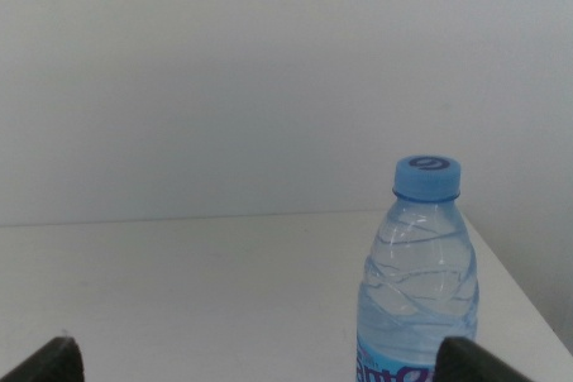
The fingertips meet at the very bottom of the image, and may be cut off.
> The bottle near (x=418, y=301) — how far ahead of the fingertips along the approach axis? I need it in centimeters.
16.0 centimeters
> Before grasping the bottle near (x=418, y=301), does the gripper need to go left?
nope
